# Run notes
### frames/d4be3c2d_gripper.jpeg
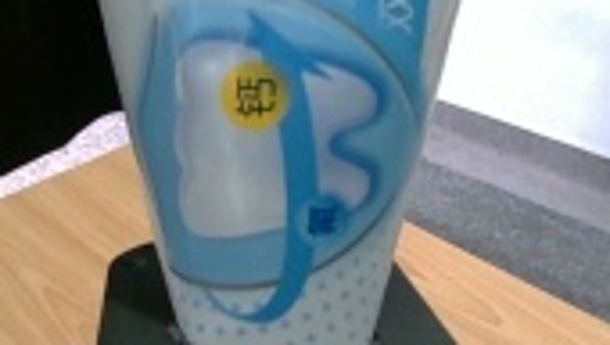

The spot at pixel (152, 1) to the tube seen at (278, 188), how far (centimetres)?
2.1

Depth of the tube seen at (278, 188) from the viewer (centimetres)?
7.4

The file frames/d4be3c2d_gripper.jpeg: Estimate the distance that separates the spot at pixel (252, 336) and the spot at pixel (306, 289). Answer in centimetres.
0.7

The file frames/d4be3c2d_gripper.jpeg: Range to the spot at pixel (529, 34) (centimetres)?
168.1

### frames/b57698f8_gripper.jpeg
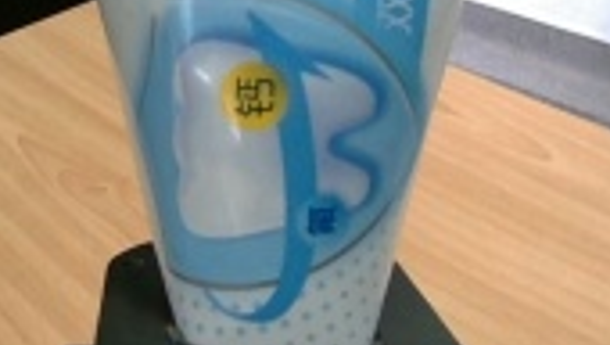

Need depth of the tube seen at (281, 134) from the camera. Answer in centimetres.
7.3

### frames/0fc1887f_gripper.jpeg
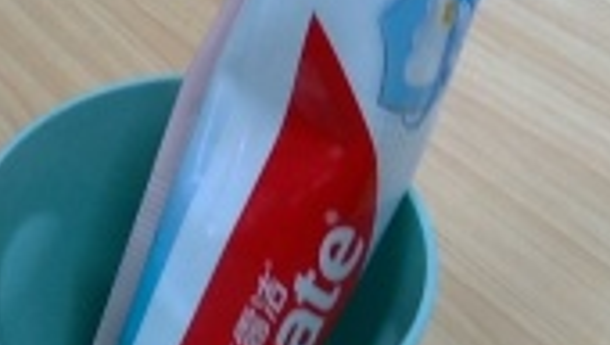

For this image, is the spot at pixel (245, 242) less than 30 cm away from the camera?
Yes.

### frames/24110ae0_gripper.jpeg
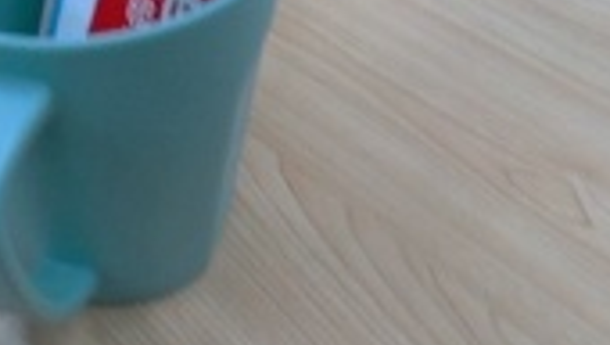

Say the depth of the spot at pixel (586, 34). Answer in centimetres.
32.3

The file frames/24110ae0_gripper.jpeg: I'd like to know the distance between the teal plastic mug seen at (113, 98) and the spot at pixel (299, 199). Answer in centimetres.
11.1

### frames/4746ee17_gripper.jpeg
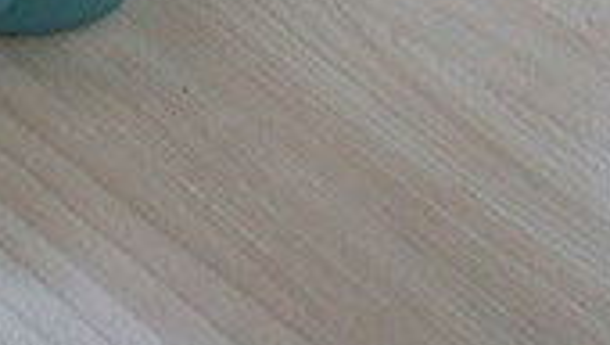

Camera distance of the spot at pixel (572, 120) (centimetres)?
23.3

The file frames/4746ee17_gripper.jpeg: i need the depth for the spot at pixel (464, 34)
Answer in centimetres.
25.2

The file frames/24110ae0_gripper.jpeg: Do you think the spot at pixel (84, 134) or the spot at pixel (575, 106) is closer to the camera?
spot at pixel (84, 134)

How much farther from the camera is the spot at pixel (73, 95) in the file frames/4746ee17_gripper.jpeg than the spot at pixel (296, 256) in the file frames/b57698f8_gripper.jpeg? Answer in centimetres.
13.8

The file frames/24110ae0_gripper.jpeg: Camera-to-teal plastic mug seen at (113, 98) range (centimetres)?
15.1

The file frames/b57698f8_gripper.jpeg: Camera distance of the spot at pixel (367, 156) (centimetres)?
7.5

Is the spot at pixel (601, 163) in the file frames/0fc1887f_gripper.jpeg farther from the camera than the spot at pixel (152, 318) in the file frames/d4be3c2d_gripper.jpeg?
Yes.

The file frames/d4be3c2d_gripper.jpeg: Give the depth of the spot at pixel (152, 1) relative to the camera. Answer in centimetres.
7.1

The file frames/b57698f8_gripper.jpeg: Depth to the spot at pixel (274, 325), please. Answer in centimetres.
7.8

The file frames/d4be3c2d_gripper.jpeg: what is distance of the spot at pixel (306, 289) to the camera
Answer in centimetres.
7.8

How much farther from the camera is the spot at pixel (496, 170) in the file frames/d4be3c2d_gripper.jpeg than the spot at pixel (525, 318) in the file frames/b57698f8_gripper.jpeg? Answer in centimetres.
148.7

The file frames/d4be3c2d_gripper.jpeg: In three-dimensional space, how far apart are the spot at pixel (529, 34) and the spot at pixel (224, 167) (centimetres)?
168.9

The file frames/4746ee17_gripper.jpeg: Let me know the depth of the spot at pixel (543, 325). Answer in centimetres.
18.9

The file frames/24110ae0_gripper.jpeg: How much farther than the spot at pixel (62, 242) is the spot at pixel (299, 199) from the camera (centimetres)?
6.5

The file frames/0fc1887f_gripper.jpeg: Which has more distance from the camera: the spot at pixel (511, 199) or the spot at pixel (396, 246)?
spot at pixel (511, 199)

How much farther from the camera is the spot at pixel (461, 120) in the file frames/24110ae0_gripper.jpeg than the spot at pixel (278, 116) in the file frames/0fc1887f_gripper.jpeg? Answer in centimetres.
14.7

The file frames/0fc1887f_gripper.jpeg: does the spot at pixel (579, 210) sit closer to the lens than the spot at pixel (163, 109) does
No.

